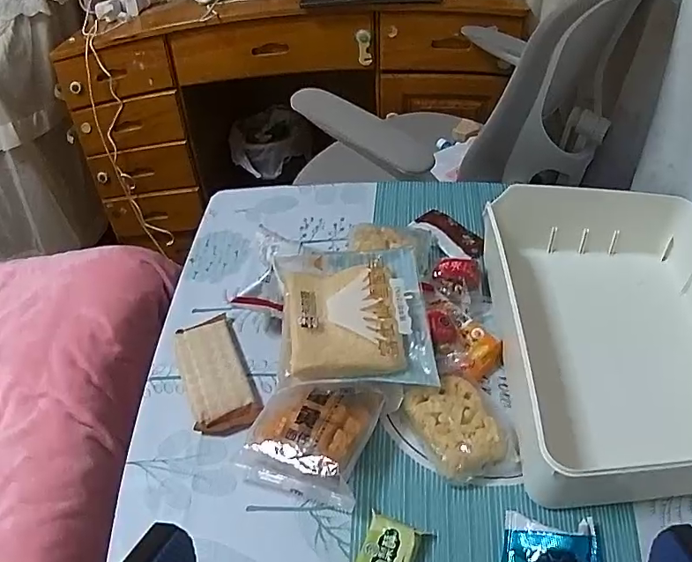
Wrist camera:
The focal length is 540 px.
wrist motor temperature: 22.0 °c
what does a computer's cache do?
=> it keeps recently or often used data close at hand so it can be fetched faster.
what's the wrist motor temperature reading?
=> the wrist motor is at 22.0 °c.
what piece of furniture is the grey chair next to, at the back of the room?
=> a wooden desk
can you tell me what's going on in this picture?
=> a bunch of wrapped snacks are spread out on a covered table beside an empty white bin, with something pink on the left and a wooden desk and grey chair behind.
What depth does the camera see the green snack packet located at column 385, row 559 at? Use a full sentence.
=> The depth at the green snack packet located at column 385, row 559 is 346 mm.
Is it more than 400 mm from the camera to the pink blanket located at column 6, row 414? Write 1 for yes and 0 for no.
=> 1
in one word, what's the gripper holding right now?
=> nothing
